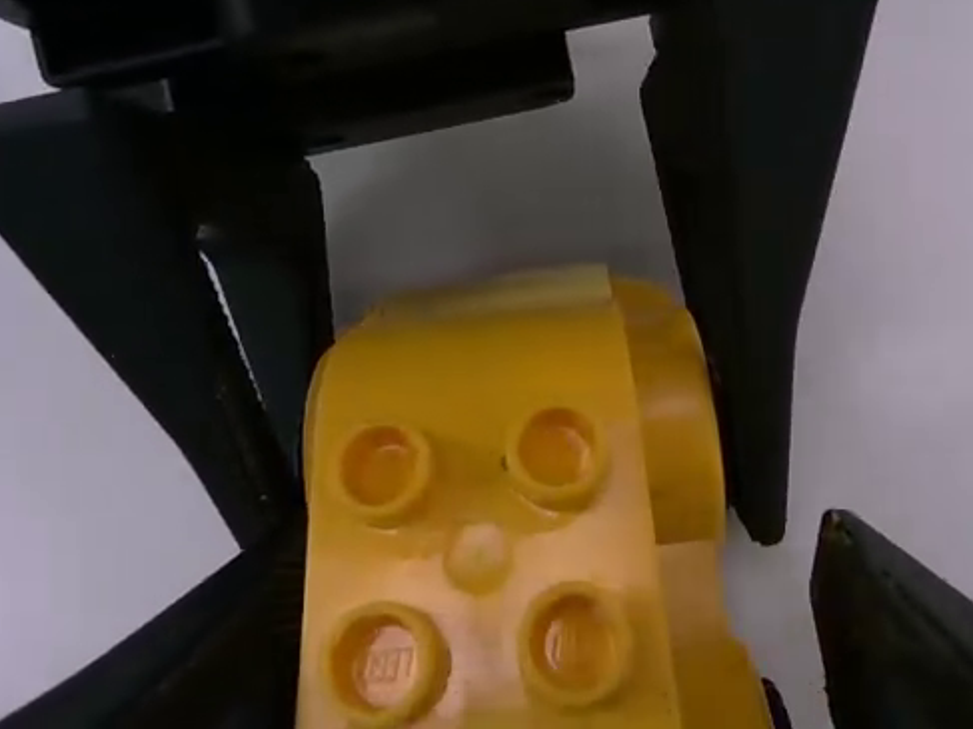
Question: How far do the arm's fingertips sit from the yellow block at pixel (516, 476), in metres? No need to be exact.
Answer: 0.03

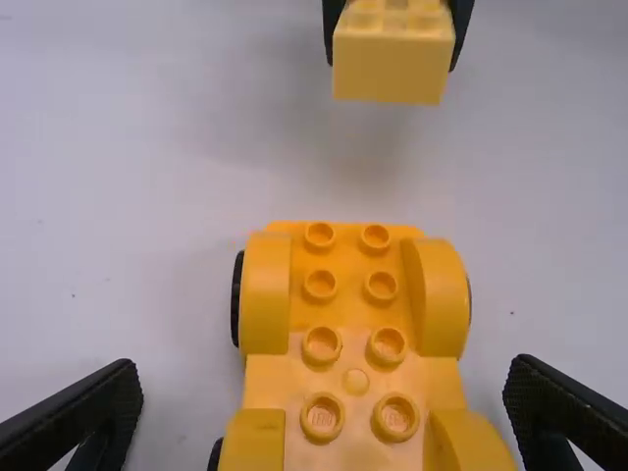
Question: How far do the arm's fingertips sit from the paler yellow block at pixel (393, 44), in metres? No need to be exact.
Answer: 0.09

